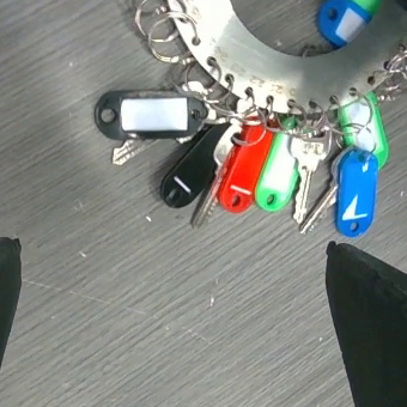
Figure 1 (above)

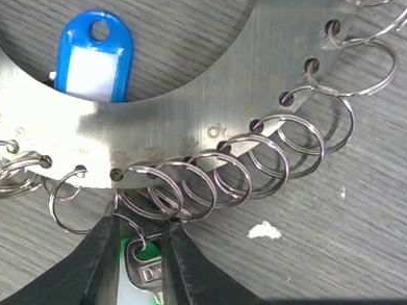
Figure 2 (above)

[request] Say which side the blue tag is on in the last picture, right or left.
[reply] left
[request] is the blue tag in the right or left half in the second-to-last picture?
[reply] right
